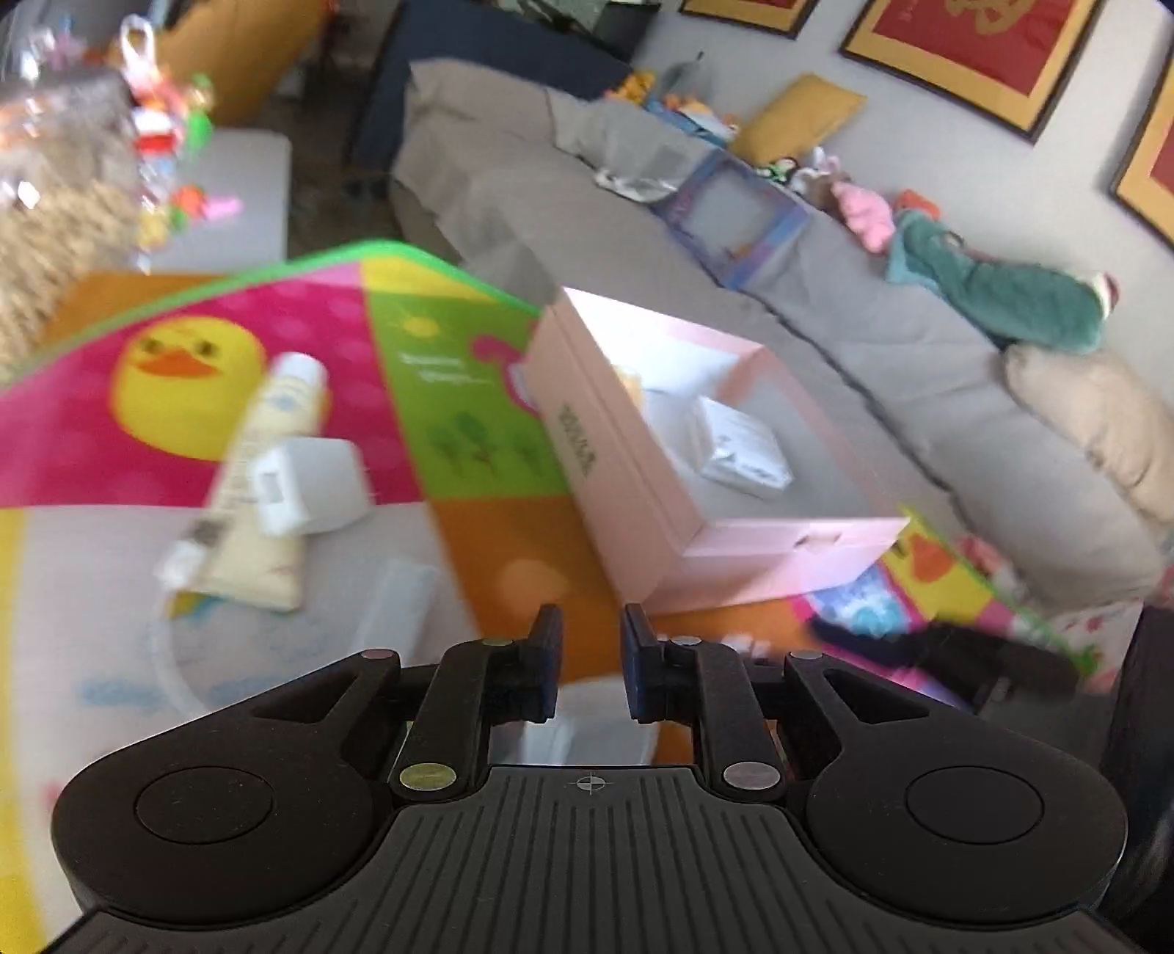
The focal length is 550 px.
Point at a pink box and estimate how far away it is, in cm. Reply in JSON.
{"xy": [679, 541], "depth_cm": 23.2}
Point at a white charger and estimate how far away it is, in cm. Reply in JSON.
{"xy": [312, 485], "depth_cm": 19.2}
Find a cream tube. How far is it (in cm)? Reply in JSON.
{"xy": [254, 568], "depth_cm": 18.0}
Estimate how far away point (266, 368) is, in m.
0.266
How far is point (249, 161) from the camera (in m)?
0.779
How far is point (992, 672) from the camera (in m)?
0.179
